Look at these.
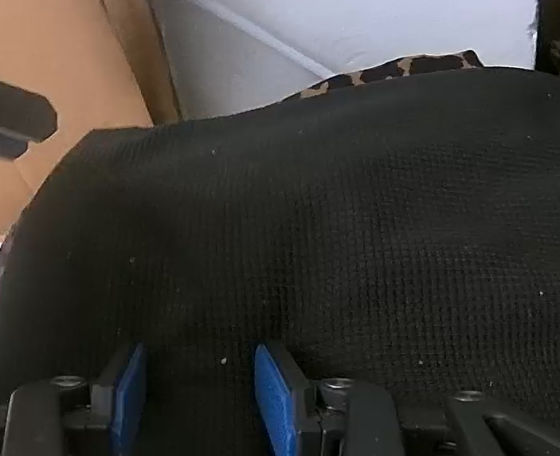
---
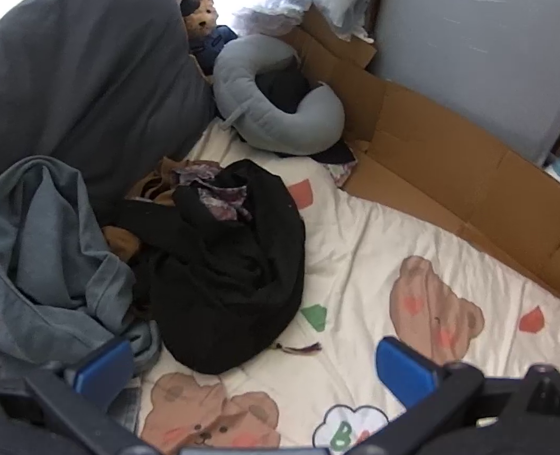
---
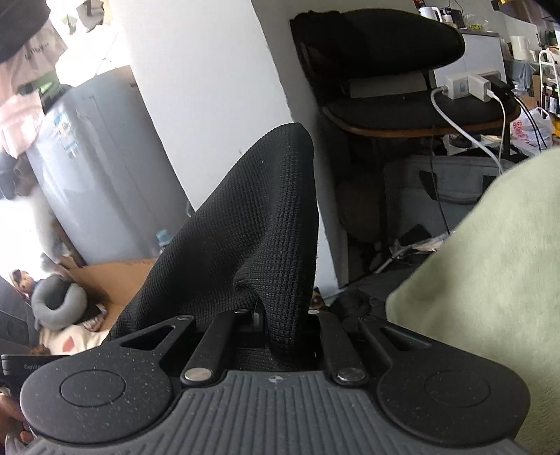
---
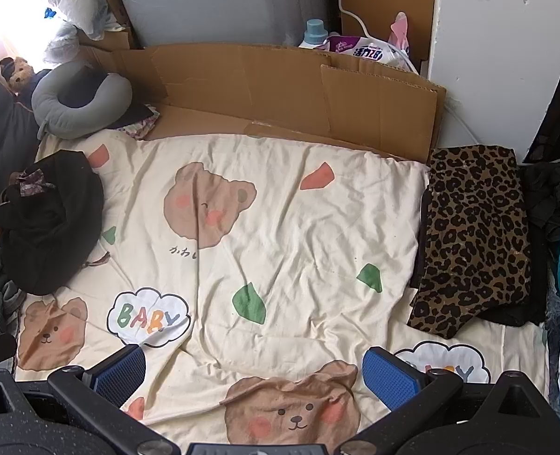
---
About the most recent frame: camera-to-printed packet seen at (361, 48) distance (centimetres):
63.9
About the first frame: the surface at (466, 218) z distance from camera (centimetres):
19.0
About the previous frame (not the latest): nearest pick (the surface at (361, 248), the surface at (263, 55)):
surface at (263, 55)
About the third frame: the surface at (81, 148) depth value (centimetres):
55.9
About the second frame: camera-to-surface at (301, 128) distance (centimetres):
74.3
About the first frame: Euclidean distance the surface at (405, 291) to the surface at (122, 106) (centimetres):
20.1
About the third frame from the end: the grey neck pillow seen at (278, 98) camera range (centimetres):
76.1
